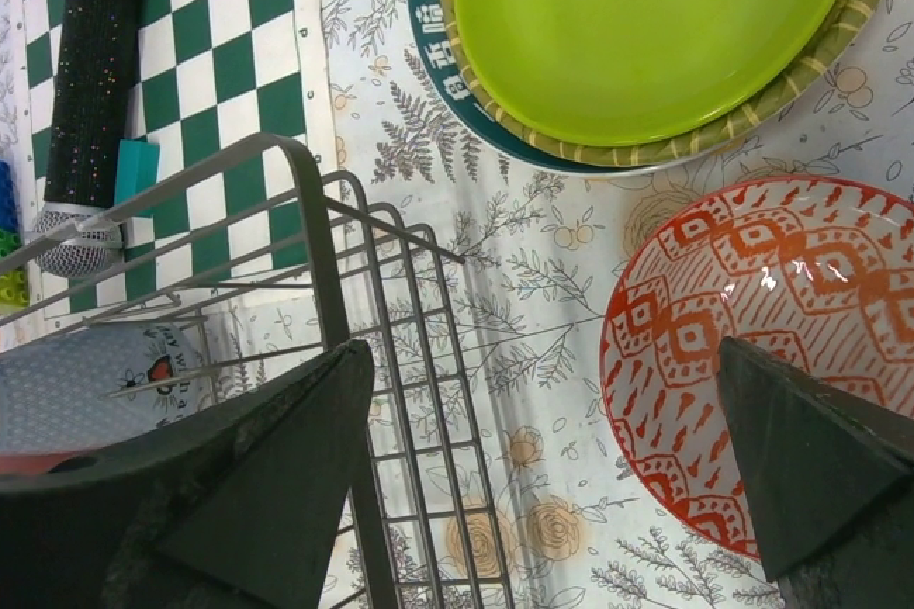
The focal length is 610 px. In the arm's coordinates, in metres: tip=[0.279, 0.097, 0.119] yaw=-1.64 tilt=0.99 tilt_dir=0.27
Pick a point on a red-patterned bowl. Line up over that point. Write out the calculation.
Red-patterned bowl: pixel (803, 265)
Going straight down, the gripper lands at: (634, 336)
Offset right in the picture ≈ 0.052 m
Offset up in the picture ≈ 0.025 m
Picture right, in the arm's axes = (cos(yaw), sin(yaw)) = (cos(-1.64), sin(-1.64)) = (-0.069, -0.998)
Picture up, in the arm's axes = (-sin(yaw), cos(yaw)) = (0.998, -0.069)
Move = offset right × picture right + offset up × picture up = 0.052 × (-0.069, -0.998) + 0.025 × (0.998, -0.069) = (0.021, -0.054) m
New position = tip + move = (0.279, 0.097) + (0.021, -0.054) = (0.300, 0.043) m
Length of the move = √(0.021² + (-0.054)²) = 0.058 m
Lined up before moving (within 0.02 m)? 0.058 ≥ 0.02, so no
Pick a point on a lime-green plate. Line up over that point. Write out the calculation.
Lime-green plate: pixel (630, 31)
Going straight down, the gripper lands at: (634, 336)
Offset right in the picture ≈ -0.003 m
Offset up in the picture ≈ 0.110 m
Picture right, in the arm's axes = (cos(yaw), sin(yaw)) = (cos(-1.64), sin(-1.64)) = (-0.069, -0.998)
Picture up, in the arm's axes = (-sin(yaw), cos(yaw)) = (0.998, -0.069)
Move = offset right × picture right + offset up × picture up = -0.003 × (-0.069, -0.998) + 0.110 × (0.998, -0.069) = (0.110, -0.005) m
New position = tip + move = (0.279, 0.097) + (0.110, -0.005) = (0.389, 0.092) m
Length of the move = √(0.110² + (-0.005)²) = 0.110 m
Lined up before moving (within 0.02 m)? 0.110 ≥ 0.02, so no
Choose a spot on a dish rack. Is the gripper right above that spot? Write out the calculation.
Dish rack: pixel (411, 581)
Going straight down, the gripper lands at: (634, 336)
Offset right in the picture ≈ -0.137 m
Offset up in the picture ≈ -0.132 m
Picture right, in the arm's axes = (cos(yaw), sin(yaw)) = (cos(-1.64), sin(-1.64)) = (-0.069, -0.998)
Picture up, in the arm's axes = (-sin(yaw), cos(yaw)) = (0.998, -0.069)
Move = offset right × picture right + offset up × picture up = -0.137 × (-0.069, -0.998) + (-0.132) × (0.998, -0.069) = (-0.122, 0.146) m
New position = tip + move = (0.279, 0.097) + (-0.122, 0.146) = (0.157, 0.243) m
Length of the move = √((-0.122)² + 0.146²) = 0.190 m
Lined up (within 0.02 m)? 0.190 ≥ 0.02, so no
